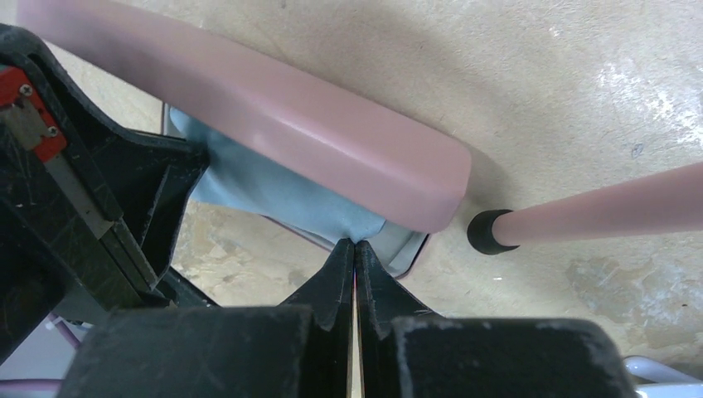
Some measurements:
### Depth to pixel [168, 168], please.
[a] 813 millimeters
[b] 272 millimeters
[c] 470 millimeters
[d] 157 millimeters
[d] 157 millimeters

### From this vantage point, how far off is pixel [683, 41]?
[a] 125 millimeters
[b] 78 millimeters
[a] 125 millimeters

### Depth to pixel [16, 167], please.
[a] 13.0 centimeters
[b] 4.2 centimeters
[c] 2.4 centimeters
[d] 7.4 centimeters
[d] 7.4 centimeters

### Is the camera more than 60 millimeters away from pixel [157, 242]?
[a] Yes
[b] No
[a] Yes

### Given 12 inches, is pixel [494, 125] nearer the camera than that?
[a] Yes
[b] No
[a] Yes

